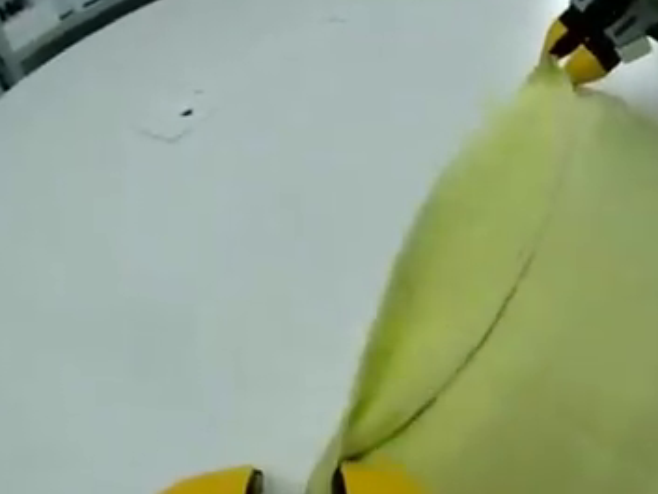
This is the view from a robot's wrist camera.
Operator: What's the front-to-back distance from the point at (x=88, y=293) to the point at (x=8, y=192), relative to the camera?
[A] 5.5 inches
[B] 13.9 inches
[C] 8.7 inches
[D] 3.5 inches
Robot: D
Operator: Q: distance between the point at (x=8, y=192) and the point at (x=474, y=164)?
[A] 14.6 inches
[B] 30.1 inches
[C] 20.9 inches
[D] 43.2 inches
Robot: A
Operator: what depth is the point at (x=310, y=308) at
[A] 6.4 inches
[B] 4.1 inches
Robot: A
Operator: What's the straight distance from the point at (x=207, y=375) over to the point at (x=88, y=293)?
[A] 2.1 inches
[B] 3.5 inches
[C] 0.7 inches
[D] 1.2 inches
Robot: B
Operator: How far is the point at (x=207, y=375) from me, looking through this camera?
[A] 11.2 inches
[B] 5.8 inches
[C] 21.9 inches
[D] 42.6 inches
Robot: B
